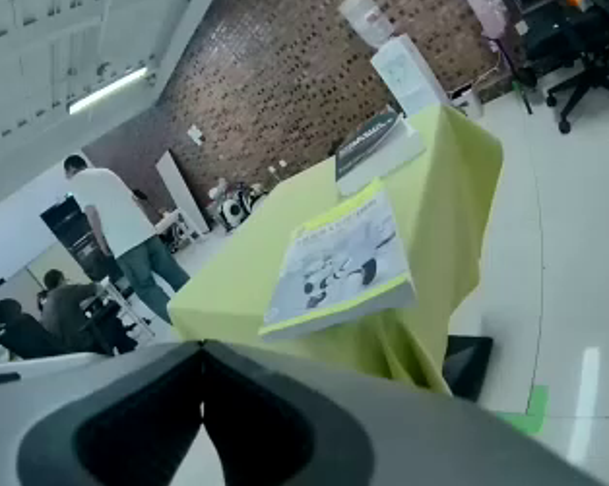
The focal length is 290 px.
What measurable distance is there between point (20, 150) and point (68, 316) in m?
2.657

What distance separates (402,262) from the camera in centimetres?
31.5

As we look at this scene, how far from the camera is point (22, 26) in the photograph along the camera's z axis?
1210 millimetres

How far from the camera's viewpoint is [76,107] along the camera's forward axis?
2303mm

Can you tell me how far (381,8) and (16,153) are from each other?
4.382 m

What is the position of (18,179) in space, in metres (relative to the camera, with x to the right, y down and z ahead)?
(-3.572, -0.735, 2.516)

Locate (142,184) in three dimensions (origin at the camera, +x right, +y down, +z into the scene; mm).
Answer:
(-4010, -1431, 6527)

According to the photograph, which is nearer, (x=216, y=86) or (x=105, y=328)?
(x=105, y=328)

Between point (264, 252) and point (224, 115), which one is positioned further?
point (224, 115)

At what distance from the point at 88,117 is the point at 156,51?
144.0 centimetres

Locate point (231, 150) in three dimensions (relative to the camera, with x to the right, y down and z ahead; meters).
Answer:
(-1.030, -1.382, 4.145)

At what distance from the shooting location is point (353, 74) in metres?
2.643

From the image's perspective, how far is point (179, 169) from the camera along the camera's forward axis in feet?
17.025

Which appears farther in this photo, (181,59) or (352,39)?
(181,59)

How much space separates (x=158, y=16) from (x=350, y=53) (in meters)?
2.401

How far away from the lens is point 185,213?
5108 mm

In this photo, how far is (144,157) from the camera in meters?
5.522

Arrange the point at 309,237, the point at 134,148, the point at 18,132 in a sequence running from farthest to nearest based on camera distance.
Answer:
the point at 134,148 > the point at 18,132 > the point at 309,237

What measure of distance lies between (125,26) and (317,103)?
2399 mm

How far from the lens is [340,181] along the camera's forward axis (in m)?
0.574

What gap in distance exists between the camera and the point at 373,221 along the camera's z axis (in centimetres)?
42.3

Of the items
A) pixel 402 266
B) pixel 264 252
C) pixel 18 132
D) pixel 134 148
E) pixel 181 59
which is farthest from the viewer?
pixel 134 148

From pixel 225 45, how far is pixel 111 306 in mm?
3140
